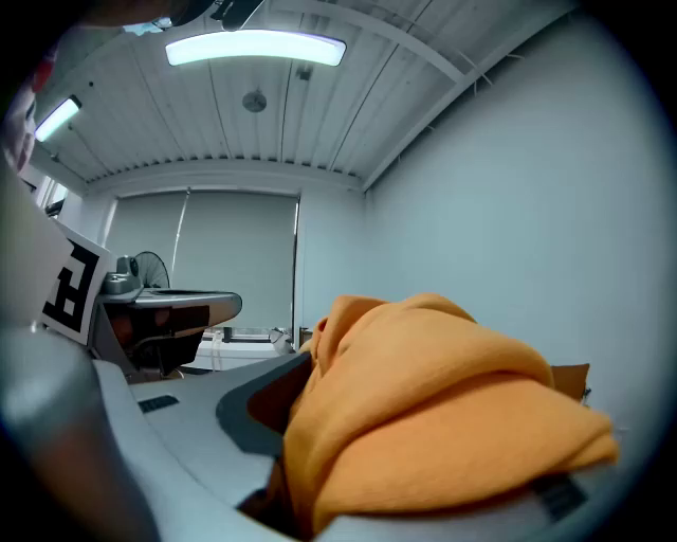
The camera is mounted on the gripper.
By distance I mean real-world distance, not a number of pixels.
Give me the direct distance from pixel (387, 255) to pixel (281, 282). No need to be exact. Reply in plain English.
~1.5 metres
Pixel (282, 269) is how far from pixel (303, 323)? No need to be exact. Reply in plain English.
I'd say 0.8 metres.
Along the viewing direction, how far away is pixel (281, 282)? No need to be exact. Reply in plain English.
Approximately 2.2 metres.
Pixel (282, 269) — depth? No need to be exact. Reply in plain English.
Somewhere near 2.2 metres.
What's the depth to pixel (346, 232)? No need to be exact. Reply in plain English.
Pixel (346, 232) sits about 2.3 metres away.
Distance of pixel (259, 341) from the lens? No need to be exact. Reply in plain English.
2.0 metres from the camera.
